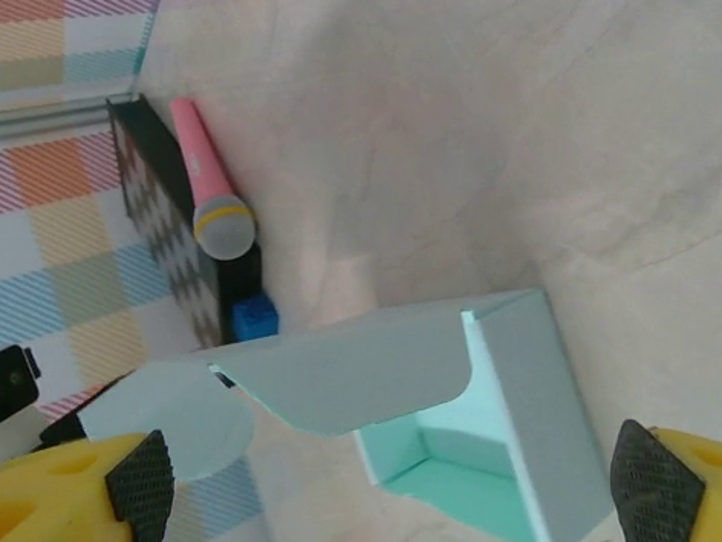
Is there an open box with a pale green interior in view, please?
Yes, there is.
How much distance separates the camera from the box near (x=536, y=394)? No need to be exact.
Its depth is about 10 inches.
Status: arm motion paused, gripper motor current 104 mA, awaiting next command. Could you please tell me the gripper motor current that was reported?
104 mA
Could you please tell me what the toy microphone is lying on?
A black box with a patterned side
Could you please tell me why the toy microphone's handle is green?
It isn't green; the handle is pink.
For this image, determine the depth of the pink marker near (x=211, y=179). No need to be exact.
That's 21 inches.
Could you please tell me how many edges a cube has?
Twelve edges
